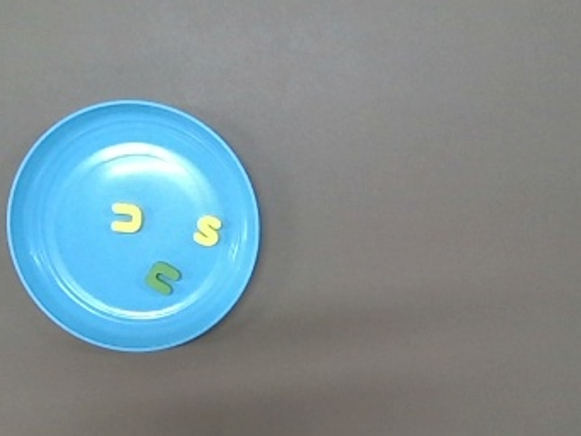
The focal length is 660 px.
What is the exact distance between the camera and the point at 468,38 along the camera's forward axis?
539 millimetres

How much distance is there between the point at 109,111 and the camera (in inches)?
20.08

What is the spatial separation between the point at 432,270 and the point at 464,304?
4.1 cm

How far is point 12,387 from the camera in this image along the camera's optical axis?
53.5cm

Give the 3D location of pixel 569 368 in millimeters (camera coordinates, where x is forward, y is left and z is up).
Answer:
(564, -239, -130)

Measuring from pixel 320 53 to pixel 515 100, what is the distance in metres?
0.161

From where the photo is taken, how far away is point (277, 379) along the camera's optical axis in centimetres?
54.9

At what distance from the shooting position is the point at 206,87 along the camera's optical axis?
20.84 inches

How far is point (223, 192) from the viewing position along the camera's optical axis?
1.726ft

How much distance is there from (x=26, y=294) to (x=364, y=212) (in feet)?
0.940

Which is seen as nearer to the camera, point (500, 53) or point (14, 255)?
point (14, 255)

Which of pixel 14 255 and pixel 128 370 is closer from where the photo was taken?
pixel 14 255

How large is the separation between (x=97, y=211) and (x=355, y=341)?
238 millimetres

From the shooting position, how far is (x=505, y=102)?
545 mm

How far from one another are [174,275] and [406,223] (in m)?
0.195

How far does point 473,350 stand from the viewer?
557mm

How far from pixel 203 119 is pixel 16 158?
6.03 inches

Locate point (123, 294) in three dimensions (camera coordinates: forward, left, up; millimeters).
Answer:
(529, 137, -63)

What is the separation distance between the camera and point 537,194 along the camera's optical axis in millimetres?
552

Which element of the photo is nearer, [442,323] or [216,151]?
[216,151]

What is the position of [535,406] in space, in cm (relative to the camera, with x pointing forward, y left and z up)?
(56.4, -21.2, -16.3)
